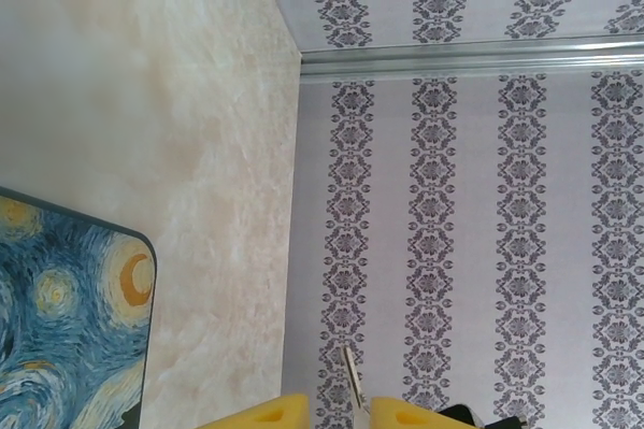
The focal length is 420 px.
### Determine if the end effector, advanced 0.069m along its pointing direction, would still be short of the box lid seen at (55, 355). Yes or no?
No.

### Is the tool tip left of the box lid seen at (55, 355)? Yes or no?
No.

